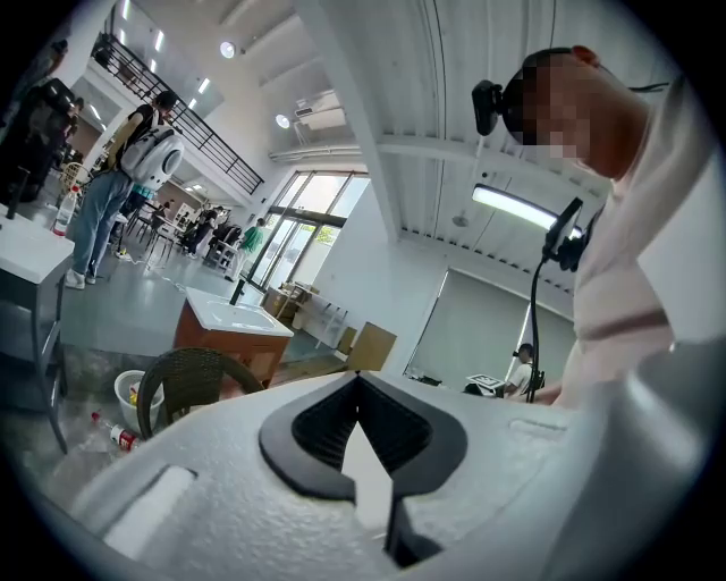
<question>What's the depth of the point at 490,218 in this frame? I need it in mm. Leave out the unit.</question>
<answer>1952</answer>
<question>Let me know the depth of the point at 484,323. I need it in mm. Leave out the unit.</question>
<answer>2770</answer>
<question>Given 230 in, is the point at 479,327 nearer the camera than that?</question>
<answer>Yes.</answer>
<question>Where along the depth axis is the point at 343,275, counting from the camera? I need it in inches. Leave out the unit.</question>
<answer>144.9</answer>
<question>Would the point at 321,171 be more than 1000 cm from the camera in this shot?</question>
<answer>No.</answer>
